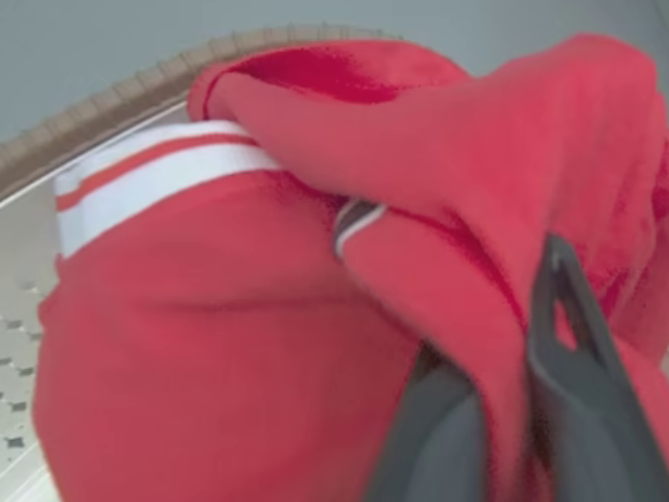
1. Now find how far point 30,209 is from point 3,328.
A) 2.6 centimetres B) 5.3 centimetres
B) 5.3 centimetres
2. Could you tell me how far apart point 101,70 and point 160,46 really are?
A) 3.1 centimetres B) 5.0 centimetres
A) 3.1 centimetres
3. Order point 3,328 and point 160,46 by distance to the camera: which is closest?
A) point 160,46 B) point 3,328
B) point 3,328
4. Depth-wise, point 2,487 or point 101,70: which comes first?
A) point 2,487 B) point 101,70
A) point 2,487
